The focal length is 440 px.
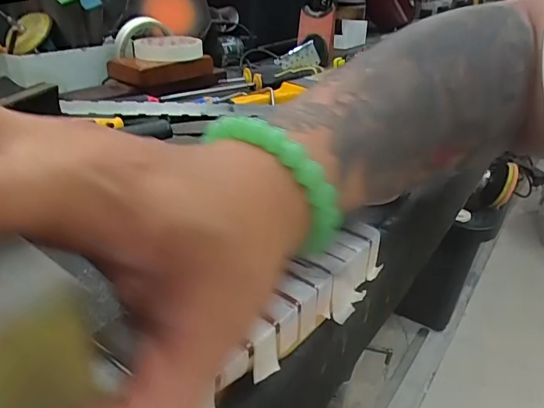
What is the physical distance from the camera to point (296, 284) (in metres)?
0.20

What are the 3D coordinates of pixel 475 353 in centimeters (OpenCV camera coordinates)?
(53.9, 39.6, 116.1)

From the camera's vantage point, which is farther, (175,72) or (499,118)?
(175,72)

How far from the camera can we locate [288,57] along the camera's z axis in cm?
69.6

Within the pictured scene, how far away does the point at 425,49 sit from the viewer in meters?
0.23

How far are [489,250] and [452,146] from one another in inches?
54.48

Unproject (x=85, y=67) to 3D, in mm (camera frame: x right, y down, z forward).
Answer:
(-257, -187, 603)

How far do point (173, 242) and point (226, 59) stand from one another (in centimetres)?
71.2

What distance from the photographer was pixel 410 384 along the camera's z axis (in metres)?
1.05

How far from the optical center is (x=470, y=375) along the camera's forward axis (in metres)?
1.12

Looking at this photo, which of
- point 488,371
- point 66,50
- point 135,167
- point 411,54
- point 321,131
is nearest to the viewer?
point 135,167

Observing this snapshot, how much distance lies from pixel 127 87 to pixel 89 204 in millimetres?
488

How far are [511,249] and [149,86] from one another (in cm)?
138.1

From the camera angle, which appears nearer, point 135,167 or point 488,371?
point 135,167

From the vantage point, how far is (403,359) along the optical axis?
1098mm

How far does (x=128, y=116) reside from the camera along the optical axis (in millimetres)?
457

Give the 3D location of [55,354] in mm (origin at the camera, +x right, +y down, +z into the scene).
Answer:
(-44, 30, 88)

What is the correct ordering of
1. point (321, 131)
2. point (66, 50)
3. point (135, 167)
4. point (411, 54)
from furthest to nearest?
point (66, 50)
point (411, 54)
point (321, 131)
point (135, 167)

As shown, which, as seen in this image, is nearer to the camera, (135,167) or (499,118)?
(135,167)

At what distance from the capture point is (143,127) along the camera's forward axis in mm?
412

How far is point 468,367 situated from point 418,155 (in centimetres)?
110.9

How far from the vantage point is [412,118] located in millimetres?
210

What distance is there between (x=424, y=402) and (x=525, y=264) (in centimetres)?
77.8
